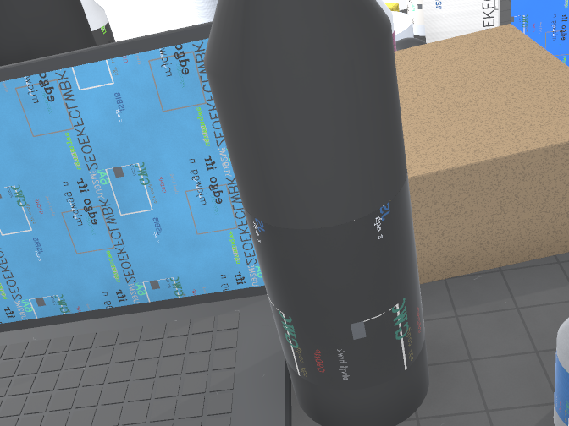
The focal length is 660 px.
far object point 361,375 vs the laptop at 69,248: the laptop at 69,248
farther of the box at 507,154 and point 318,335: the box at 507,154
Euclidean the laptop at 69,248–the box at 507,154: 12.6 inches
